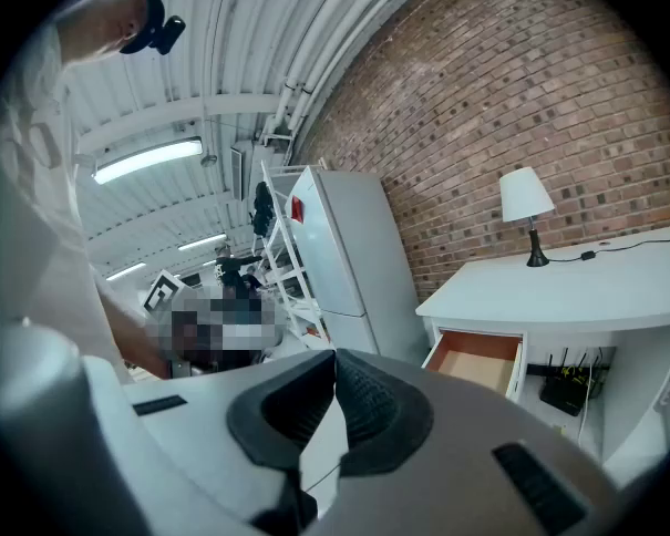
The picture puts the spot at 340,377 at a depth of 0.1m.
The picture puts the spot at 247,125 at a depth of 1.6m.
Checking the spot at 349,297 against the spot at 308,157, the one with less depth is the spot at 349,297.
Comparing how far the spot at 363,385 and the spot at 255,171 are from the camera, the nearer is the spot at 363,385.
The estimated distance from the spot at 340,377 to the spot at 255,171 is 2.8m.
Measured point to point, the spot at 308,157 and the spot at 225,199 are 2.2m apart.
